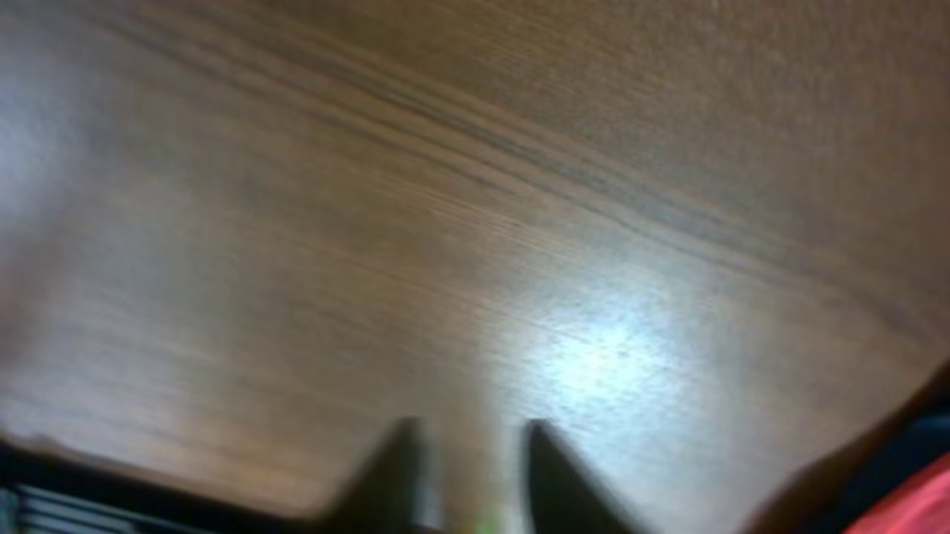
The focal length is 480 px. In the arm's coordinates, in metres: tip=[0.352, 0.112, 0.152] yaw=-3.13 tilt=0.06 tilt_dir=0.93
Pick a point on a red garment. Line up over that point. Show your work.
Red garment: pixel (912, 512)
Where the gripper would land: (483, 187)
Offset right in the picture ≈ 0.258 m
Offset up in the picture ≈ -0.185 m
Picture right, in the arm's axes = (cos(yaw), sin(yaw)) = (cos(-3.13), sin(-3.13)) = (-1.000, -0.012)
Picture up, in the arm's axes = (-sin(yaw), cos(yaw)) = (0.012, -1.000)
Move = offset right × picture right + offset up × picture up = 0.258 × (-1.000, -0.012) + (-0.185) × (0.012, -1.000) = (-0.260, 0.182) m
Goal = tip + move = (0.352, 0.112) + (-0.260, 0.182) = (0.092, 0.294) m
Length of the move = √((-0.260)² + 0.182²) = 0.317 m
Lined up before the move (within 0.02 m)? 0.317 ≥ 0.02, so no
